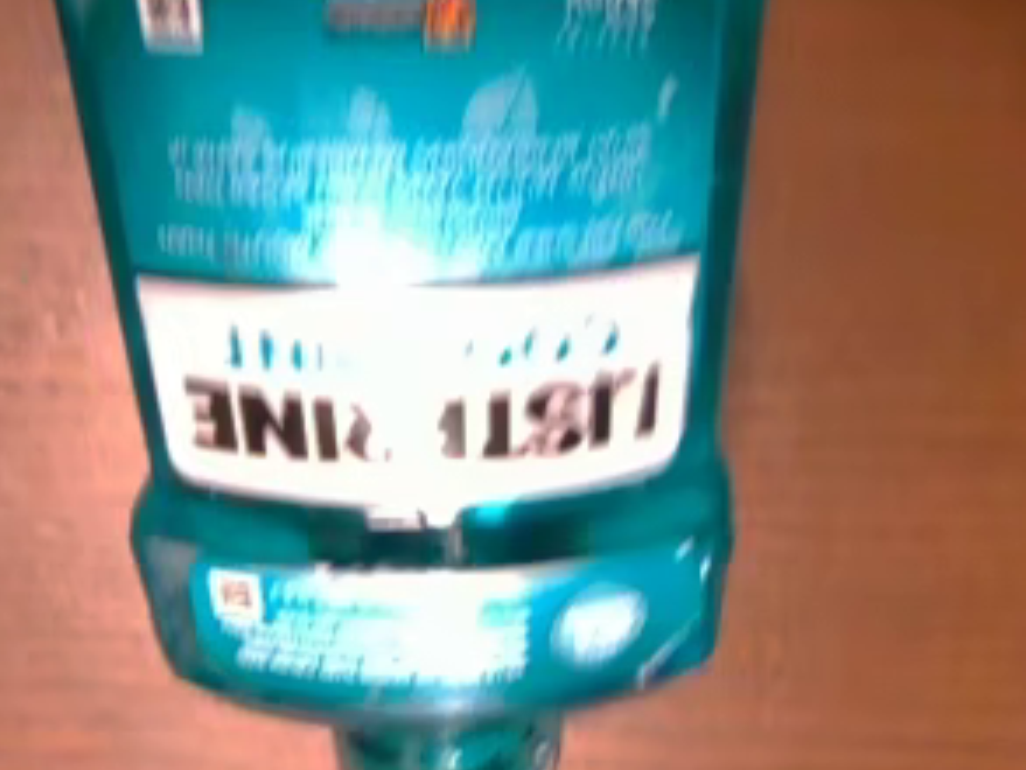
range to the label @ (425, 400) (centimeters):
10.8
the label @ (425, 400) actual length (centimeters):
5.3
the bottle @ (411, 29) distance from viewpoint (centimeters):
9.1
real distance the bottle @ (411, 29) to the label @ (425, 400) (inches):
1.3
